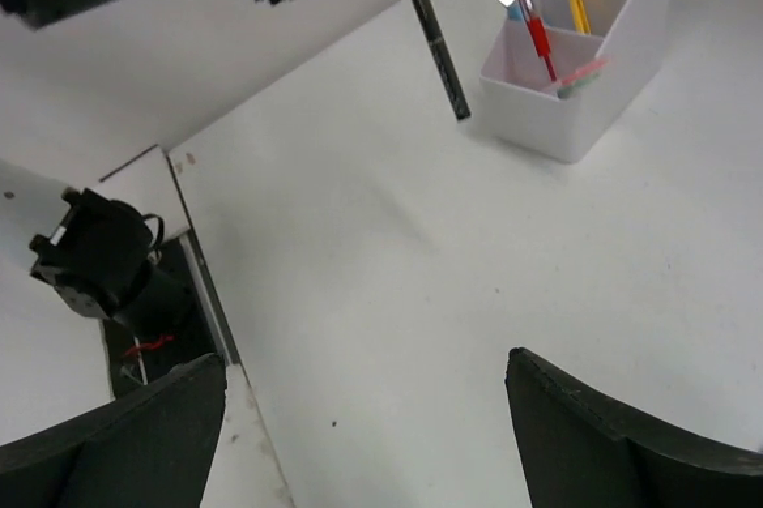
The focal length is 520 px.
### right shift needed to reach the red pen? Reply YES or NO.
YES.

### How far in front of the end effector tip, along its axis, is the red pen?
13.9 inches.

